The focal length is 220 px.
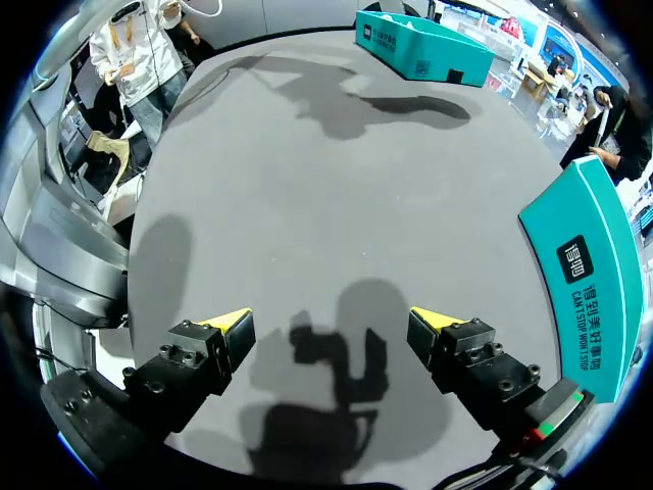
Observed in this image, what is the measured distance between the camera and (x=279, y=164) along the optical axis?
11.43 inches

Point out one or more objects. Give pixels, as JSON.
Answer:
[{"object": "teal wall", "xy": [602, 277]}]

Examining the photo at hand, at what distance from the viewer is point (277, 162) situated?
29.2cm

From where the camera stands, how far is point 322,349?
19.2 centimetres

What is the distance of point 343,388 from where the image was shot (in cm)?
17.4

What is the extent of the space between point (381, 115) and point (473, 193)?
20.5 centimetres

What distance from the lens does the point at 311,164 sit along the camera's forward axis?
288 mm

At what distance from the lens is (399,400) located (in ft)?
0.539

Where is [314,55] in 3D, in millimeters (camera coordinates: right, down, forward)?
(-49, -541, 486)

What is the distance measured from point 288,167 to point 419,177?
0.602ft

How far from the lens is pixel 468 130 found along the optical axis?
326 millimetres

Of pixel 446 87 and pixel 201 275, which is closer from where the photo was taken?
pixel 201 275

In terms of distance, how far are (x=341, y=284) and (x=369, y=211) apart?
9.3 cm

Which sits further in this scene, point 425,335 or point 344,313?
point 344,313

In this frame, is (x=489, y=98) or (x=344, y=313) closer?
(x=344, y=313)

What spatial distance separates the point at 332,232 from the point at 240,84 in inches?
19.14

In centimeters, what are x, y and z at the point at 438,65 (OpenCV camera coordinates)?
(26.6, -41.9, 36.3)

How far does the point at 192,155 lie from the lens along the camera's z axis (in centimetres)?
31.5
